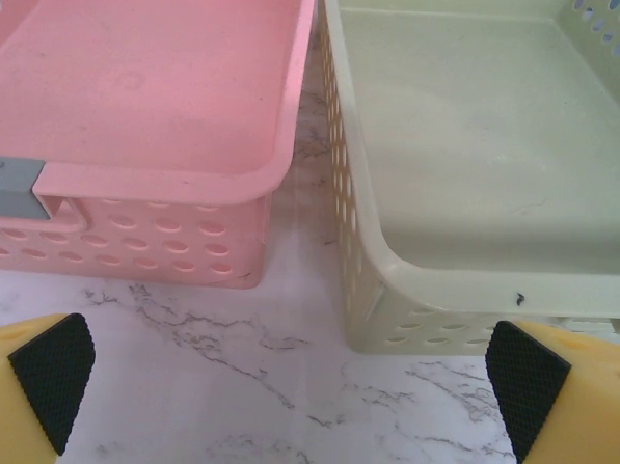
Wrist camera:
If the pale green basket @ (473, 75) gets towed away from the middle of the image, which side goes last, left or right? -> Left.
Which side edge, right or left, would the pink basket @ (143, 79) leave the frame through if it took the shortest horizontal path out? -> Left.
